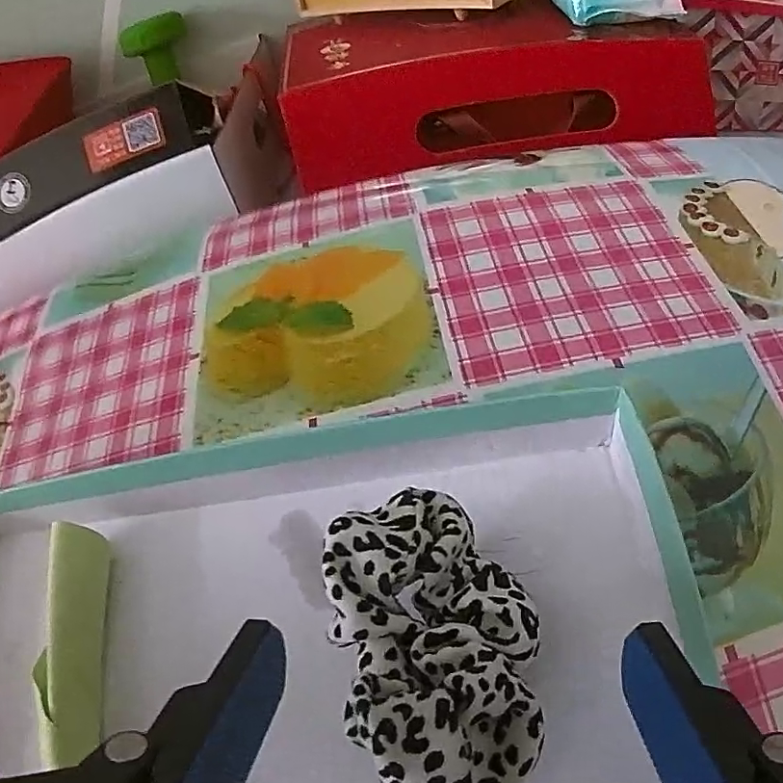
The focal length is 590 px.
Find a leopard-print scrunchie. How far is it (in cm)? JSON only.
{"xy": [439, 624], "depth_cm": 14.9}
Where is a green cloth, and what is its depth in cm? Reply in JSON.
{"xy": [70, 667], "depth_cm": 16.3}
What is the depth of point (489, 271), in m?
0.257
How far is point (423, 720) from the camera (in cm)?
11.8
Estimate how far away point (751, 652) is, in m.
0.159
